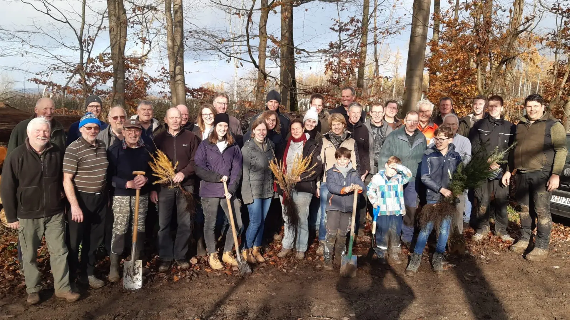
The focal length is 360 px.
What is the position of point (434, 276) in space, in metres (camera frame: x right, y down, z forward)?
(2.08, 1.62, 5.00)

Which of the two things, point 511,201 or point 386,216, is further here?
point 511,201

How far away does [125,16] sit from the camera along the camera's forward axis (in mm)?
9898

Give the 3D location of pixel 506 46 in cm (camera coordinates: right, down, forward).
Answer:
(718, -367, 1165)

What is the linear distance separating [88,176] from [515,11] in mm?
13504

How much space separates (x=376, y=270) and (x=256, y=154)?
2.40 meters

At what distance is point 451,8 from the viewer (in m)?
16.7

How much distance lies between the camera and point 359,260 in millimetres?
5484

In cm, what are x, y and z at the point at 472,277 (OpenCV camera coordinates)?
(261, 164, 499)

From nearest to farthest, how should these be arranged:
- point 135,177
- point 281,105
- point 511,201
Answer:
point 135,177, point 511,201, point 281,105

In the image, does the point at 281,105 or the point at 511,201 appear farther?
the point at 281,105

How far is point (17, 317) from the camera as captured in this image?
3811 millimetres

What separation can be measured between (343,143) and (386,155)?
0.68 metres

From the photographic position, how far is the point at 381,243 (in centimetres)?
527

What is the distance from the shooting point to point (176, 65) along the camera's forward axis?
11.1 m

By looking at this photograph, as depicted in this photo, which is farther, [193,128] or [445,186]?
[193,128]

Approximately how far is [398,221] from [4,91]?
10.3 m

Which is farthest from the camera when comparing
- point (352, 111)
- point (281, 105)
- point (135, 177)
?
point (281, 105)

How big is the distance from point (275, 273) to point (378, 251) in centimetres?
156

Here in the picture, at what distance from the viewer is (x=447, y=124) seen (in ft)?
19.8

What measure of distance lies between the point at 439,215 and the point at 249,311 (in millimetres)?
2832

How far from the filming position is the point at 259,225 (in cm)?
519

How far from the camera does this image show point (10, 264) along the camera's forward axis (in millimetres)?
5137
